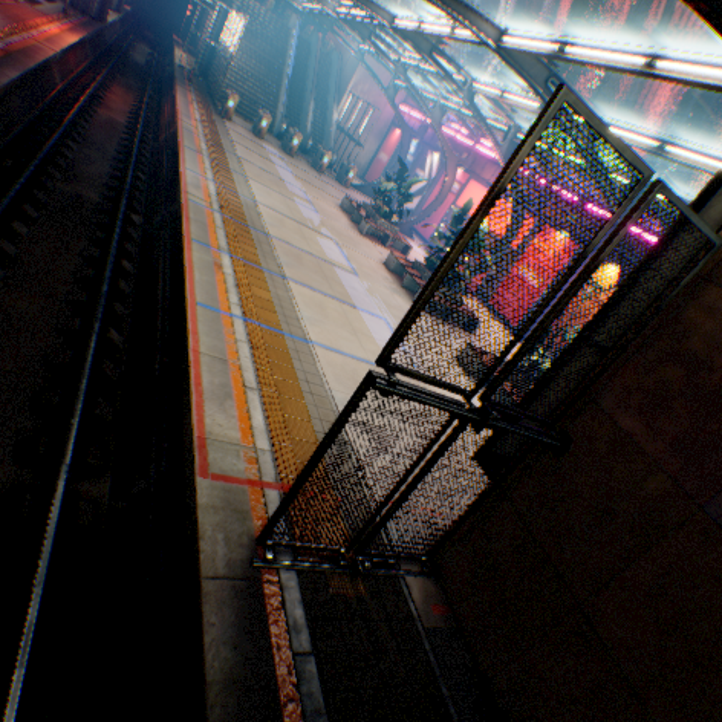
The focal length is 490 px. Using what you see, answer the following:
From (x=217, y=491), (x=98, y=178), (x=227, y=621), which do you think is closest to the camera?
(x=227, y=621)

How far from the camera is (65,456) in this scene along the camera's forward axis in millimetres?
5894

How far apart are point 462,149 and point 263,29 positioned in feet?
59.7

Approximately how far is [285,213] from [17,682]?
16.2 metres

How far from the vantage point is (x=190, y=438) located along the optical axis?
6200mm

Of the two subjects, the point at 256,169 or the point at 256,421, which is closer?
the point at 256,421

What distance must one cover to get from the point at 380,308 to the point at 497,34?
7063 mm

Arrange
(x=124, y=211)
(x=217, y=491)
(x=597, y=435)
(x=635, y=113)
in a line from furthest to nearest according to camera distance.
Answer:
1. (x=635, y=113)
2. (x=124, y=211)
3. (x=217, y=491)
4. (x=597, y=435)

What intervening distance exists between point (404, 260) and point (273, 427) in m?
13.8

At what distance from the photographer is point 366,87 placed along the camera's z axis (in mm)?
38060

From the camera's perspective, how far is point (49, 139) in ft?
49.9

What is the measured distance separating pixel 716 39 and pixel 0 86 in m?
29.3

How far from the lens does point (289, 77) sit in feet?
117

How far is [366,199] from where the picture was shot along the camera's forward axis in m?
33.6

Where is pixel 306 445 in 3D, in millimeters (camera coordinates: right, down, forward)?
(-805, 1265, 7137)

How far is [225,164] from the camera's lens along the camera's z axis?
1938cm

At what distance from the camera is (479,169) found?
28.4m

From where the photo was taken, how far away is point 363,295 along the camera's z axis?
48.8 feet

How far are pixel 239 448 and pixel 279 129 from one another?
31765 millimetres

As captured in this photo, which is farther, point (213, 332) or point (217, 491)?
point (213, 332)

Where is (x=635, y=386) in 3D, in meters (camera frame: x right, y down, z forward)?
(2.74, 0.26, 4.86)

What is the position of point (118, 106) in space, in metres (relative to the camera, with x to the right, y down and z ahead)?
(-11.03, -11.48, 23.16)
